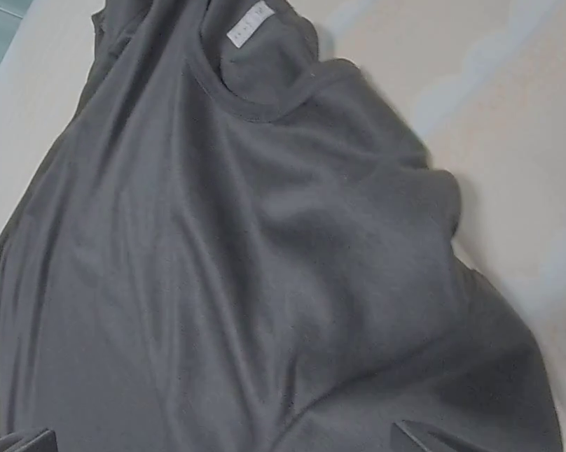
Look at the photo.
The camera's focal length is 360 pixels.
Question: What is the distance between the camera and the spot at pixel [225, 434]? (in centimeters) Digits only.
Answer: 16.3

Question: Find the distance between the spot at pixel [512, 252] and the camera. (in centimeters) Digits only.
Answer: 11.9

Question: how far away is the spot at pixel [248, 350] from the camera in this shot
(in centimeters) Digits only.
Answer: 16.6

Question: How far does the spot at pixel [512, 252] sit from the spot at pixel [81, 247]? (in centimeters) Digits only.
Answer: 30.9

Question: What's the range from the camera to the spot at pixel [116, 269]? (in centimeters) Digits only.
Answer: 24.8

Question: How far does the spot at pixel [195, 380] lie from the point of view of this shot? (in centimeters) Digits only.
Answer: 18.1

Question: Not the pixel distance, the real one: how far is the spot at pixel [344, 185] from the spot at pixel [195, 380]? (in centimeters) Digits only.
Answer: 12.6

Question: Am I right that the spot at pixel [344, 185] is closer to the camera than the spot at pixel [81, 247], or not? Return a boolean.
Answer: true

